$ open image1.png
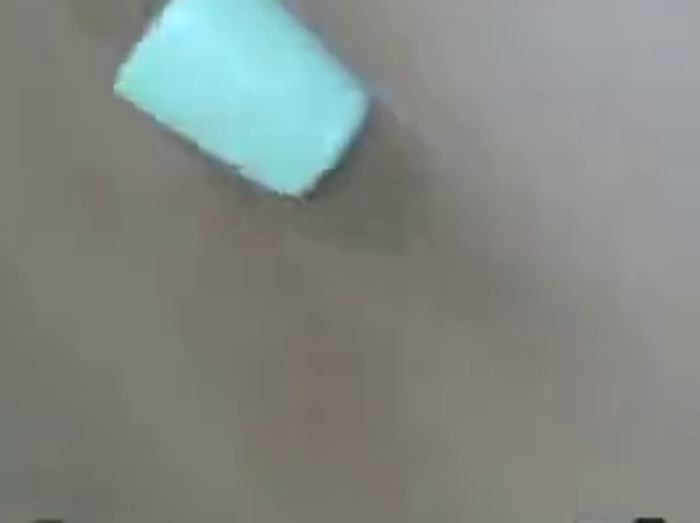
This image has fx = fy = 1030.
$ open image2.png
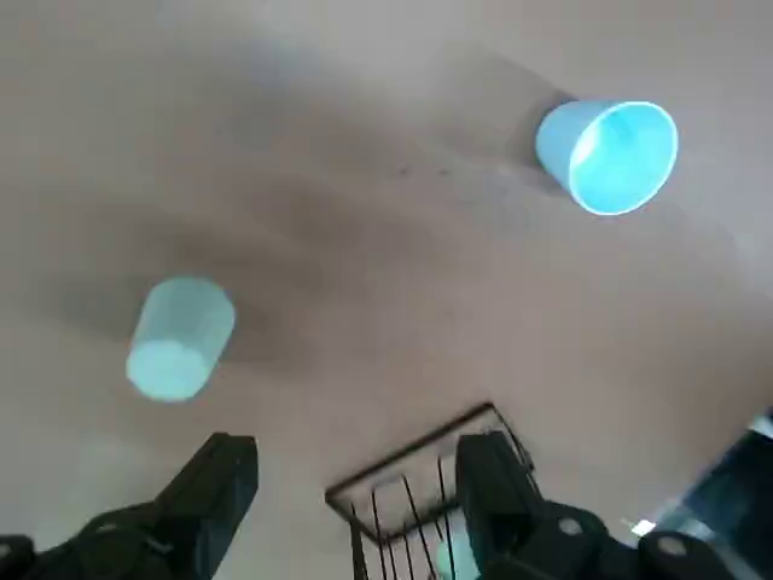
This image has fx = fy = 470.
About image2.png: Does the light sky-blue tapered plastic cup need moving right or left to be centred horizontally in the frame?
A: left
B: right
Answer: A
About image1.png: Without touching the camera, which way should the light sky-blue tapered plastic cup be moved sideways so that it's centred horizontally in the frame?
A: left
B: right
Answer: B
